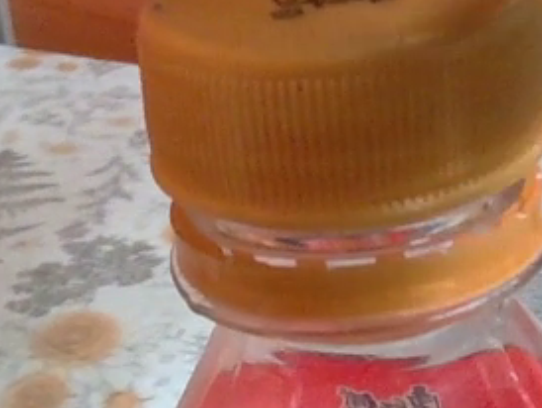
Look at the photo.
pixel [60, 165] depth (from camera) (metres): 0.533
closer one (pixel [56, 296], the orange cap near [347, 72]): orange cap near [347, 72]
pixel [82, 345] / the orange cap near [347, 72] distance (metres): 0.344
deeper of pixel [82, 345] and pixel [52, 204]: pixel [52, 204]
